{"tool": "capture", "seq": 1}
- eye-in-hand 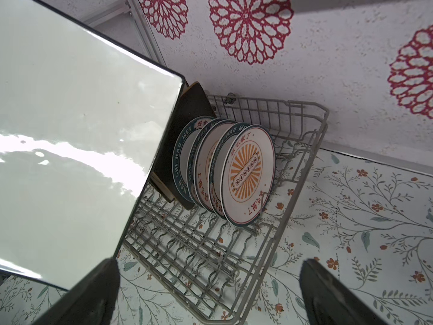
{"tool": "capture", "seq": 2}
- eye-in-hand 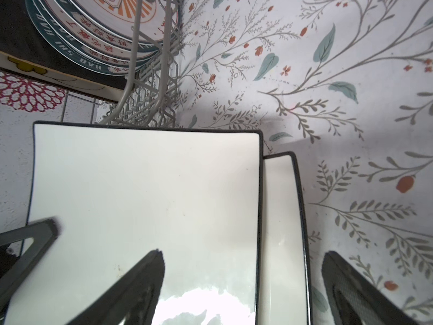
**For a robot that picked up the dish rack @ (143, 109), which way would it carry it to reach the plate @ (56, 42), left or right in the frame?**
Left

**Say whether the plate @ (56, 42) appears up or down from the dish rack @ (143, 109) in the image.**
Up

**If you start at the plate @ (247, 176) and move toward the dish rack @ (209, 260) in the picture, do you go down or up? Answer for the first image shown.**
Down

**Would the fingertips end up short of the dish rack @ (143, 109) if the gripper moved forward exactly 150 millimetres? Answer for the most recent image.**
Yes

